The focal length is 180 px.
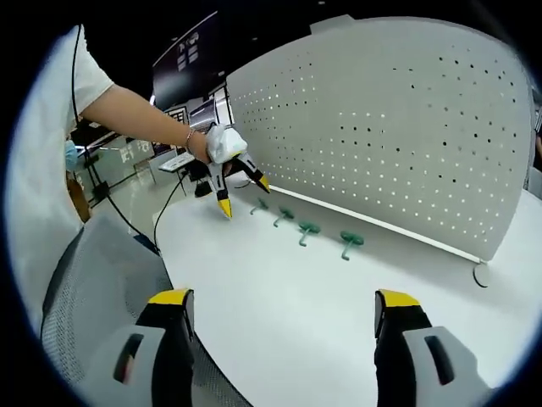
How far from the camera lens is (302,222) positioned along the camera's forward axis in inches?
14.15

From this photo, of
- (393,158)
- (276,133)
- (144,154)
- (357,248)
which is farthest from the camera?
(144,154)

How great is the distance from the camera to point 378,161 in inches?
10.36

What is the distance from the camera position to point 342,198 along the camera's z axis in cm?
35.9

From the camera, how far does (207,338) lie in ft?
0.565

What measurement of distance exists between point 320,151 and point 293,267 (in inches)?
9.04

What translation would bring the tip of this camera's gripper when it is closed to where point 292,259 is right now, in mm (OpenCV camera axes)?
(7, 28, 155)

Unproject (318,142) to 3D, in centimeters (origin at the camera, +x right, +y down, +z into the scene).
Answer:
(7.3, -13.4, 33.8)

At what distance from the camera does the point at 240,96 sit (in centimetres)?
43.3

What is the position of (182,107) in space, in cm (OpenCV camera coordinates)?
(-303.4, -310.2, 423.2)

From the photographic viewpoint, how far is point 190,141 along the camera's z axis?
361 millimetres

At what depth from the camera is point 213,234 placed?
0.375 m

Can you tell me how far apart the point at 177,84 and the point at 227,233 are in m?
0.825

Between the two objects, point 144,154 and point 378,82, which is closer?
point 378,82

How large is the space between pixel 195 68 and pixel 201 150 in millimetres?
551

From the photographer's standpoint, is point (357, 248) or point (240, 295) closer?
point (240, 295)

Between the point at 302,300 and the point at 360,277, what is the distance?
0.090 metres

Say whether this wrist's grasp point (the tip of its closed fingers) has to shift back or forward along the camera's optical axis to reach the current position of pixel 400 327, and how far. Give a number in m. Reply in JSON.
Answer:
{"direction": "back", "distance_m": 0.073}

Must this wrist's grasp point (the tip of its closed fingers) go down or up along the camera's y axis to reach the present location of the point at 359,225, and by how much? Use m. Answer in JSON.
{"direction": "up", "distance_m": 0.023}

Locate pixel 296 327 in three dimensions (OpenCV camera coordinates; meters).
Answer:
(0.018, 0.144, 0.182)

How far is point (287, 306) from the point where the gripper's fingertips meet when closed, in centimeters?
11.0

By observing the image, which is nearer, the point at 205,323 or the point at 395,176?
the point at 205,323

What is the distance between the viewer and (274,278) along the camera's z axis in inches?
10.03

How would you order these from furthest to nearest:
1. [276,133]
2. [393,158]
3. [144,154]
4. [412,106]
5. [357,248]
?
[144,154] > [276,133] > [357,248] > [393,158] > [412,106]

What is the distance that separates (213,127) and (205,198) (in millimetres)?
303

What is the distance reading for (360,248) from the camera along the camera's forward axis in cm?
27.8

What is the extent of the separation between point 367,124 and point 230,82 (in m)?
0.427
